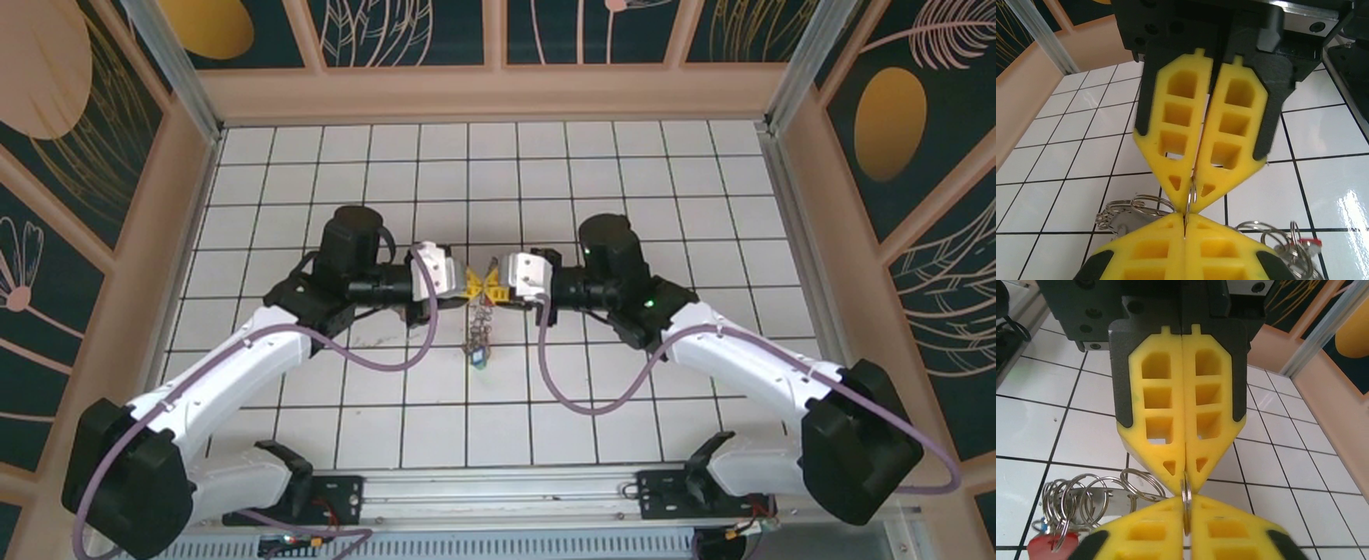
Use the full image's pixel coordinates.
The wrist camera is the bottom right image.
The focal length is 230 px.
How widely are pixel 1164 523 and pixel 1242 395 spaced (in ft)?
0.186

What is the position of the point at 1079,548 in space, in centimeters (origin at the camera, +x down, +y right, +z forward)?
(3.1, -2.5, 5.7)

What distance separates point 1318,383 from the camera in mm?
697

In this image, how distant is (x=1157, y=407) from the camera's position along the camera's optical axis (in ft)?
0.330

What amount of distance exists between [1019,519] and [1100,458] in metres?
0.114

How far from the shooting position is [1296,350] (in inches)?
29.46

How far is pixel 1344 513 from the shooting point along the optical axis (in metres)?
0.433

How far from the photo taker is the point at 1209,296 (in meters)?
0.088

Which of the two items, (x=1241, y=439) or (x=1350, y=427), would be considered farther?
(x=1350, y=427)

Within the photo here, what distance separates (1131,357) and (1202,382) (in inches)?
1.11

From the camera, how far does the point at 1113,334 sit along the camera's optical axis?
0.082 m

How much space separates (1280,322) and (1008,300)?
65.2 centimetres

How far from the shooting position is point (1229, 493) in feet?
1.202

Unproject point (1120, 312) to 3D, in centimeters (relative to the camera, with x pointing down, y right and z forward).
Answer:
(-4.8, -2.7, 10.1)

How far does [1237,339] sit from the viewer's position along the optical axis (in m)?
0.091

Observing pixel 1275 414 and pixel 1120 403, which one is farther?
pixel 1275 414

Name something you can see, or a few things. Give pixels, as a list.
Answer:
- keyring (1185, 498)

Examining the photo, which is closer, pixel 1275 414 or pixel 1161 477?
pixel 1161 477
